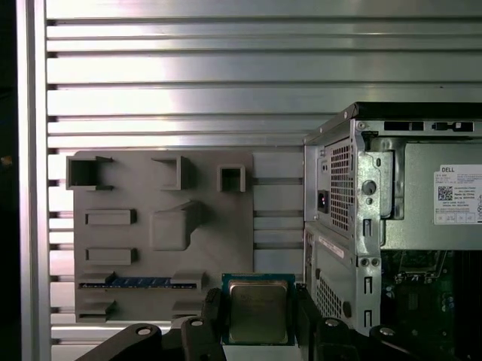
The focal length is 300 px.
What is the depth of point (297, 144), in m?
0.37
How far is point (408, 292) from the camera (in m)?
0.35
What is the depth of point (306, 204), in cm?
35.8
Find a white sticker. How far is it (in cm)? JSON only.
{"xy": [457, 183], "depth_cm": 20.8}
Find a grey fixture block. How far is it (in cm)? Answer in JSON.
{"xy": [173, 225], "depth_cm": 22.2}
